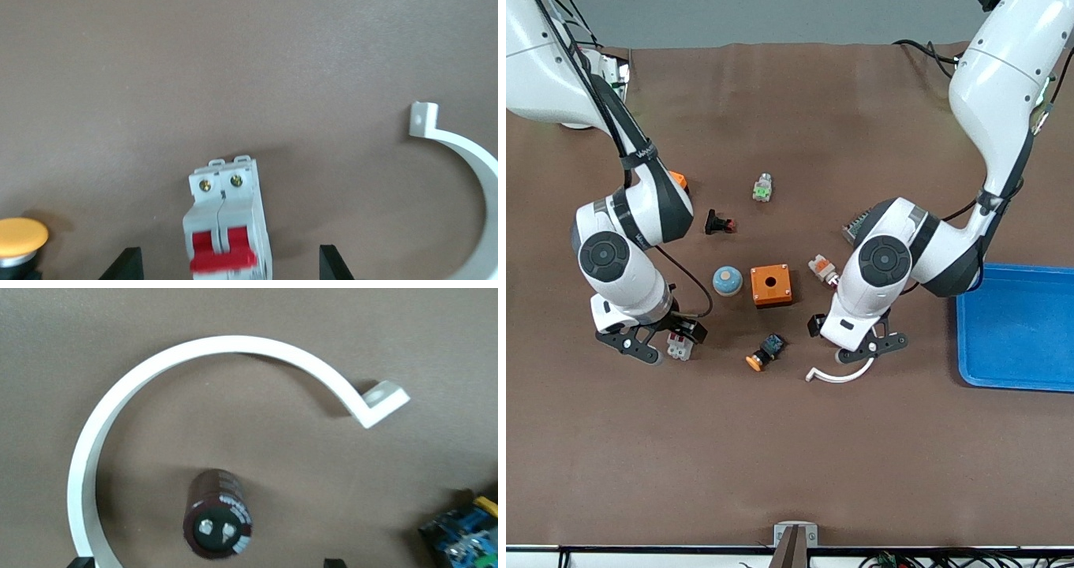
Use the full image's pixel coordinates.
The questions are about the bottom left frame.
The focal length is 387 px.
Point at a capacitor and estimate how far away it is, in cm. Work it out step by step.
Location: (219, 515)
Endpoints: (186, 510), (250, 519)
Span in pixels = √((250 − 186)² + (519 − 510)²) = 65 px
Real span ≈ 2.7 cm
Depth = focal length × real span / span in pixels = 387 × 2.7 / 65 = 16.1 cm
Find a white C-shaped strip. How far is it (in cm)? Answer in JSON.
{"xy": [100, 420], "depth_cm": 17.3}
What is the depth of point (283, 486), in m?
0.207
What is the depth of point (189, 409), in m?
0.197
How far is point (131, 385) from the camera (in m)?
0.172
